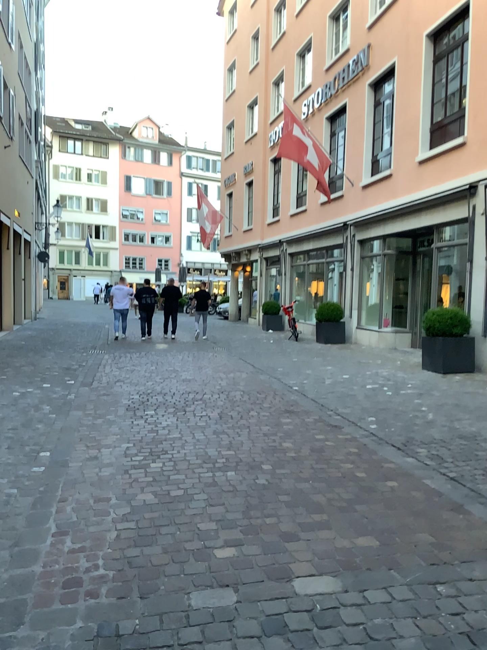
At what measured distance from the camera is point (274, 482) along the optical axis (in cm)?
364

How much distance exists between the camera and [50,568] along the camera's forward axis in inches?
100

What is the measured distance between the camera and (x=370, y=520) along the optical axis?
120 inches

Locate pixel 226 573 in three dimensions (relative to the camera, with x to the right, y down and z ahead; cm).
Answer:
(-8, 116, 246)

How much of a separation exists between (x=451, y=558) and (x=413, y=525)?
381mm

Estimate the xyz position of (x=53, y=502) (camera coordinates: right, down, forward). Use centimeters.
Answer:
(-116, 113, 332)

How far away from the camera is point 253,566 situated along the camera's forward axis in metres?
2.52

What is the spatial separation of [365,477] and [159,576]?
6.03ft

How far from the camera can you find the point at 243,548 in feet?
8.84

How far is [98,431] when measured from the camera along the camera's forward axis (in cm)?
493

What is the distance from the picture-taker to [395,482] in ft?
12.2

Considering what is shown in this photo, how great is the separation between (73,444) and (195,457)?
3.62 feet

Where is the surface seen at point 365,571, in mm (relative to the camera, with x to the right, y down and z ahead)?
(564, 1164, 2484)

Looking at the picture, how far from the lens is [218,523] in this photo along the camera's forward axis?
299cm

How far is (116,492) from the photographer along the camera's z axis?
3.45 meters
